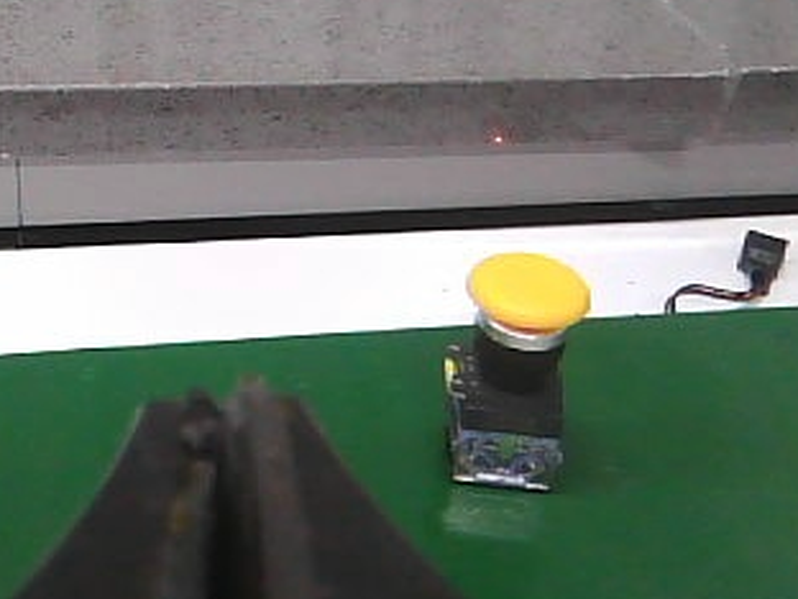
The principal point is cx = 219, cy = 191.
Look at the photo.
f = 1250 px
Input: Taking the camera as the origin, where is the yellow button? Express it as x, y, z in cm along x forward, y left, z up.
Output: [41.7, -10.4, -3.4]
